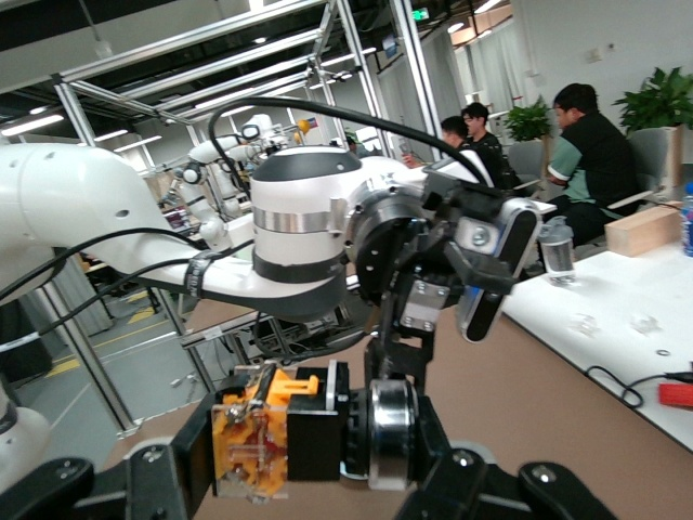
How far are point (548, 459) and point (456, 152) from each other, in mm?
649 millimetres.
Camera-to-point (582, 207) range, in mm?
2244 millimetres.
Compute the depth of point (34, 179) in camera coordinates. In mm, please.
401 millimetres.
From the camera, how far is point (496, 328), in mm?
1165 millimetres.
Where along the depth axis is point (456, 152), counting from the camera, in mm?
321 millimetres.
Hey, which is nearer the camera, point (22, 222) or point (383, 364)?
Point (383, 364).
